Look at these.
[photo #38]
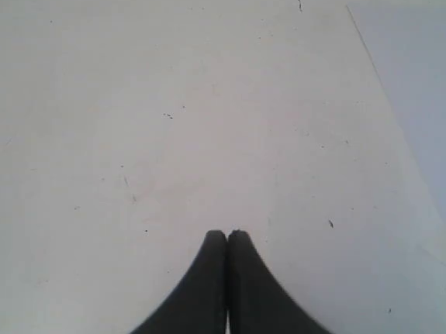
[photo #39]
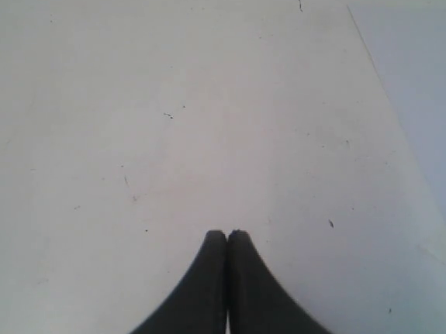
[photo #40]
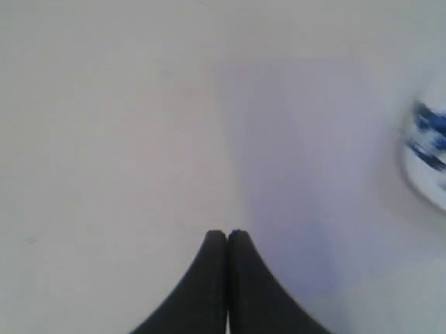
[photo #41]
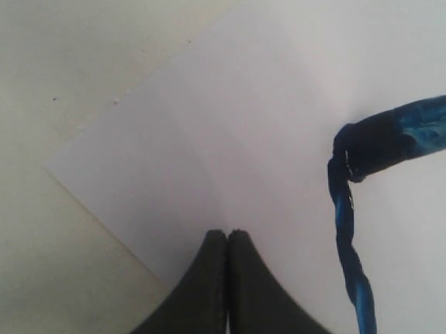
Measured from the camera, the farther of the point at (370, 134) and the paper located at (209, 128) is the point at (370, 134).
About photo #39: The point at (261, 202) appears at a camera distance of 0.264 metres.
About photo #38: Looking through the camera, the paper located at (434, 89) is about 0.348 metres away.
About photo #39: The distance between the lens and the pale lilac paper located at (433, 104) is 0.335 metres.
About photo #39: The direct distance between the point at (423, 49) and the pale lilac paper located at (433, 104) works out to 0.085 metres.
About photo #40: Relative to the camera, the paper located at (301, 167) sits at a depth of 0.420 metres.
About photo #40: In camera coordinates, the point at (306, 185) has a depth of 0.410 metres.
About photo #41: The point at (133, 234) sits 0.118 metres from the camera.
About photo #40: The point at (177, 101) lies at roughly 0.433 metres from the camera.
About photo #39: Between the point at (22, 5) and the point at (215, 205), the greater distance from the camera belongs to the point at (22, 5).
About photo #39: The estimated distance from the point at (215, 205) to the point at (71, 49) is 0.203 metres.
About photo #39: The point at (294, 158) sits 0.287 metres from the camera.
